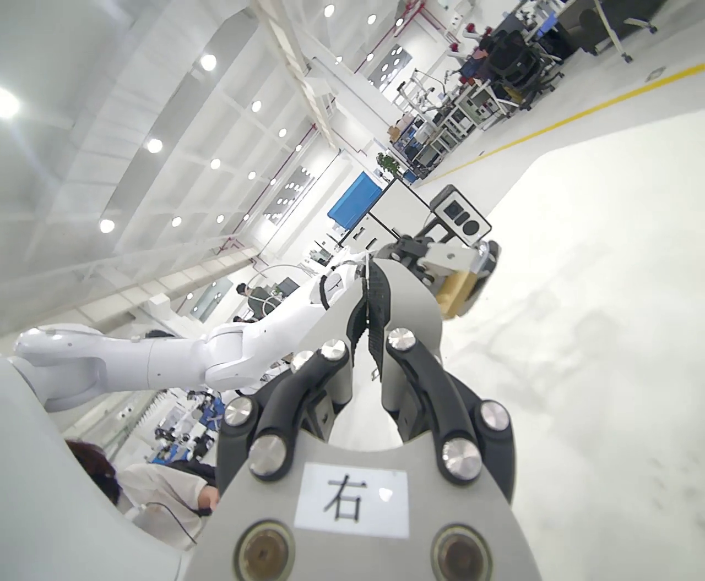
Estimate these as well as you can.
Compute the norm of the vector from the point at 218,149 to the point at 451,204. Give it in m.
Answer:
About 5.193 meters.
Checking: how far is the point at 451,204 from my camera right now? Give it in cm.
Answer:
About 28.5 centimeters.
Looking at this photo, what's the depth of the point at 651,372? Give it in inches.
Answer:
About 7.2 inches.
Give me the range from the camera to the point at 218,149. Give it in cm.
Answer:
About 431.8 centimeters.
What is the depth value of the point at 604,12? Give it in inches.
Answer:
About 81.3 inches.
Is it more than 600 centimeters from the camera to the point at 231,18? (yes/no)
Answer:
No.
